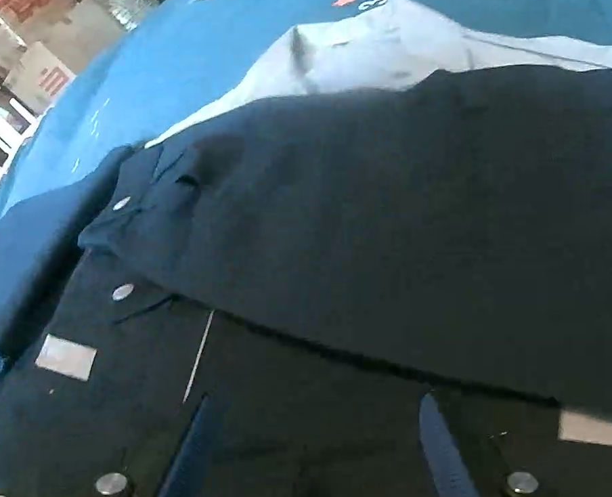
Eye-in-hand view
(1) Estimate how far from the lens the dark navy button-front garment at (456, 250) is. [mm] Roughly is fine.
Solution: About 164 mm
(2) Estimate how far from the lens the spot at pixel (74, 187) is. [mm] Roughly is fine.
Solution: About 411 mm
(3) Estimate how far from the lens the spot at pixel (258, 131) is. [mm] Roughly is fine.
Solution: About 271 mm
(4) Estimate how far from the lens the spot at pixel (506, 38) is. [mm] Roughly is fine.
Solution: About 244 mm
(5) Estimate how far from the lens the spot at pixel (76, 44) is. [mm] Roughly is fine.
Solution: About 1430 mm
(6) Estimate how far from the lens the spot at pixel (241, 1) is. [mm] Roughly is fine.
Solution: About 573 mm
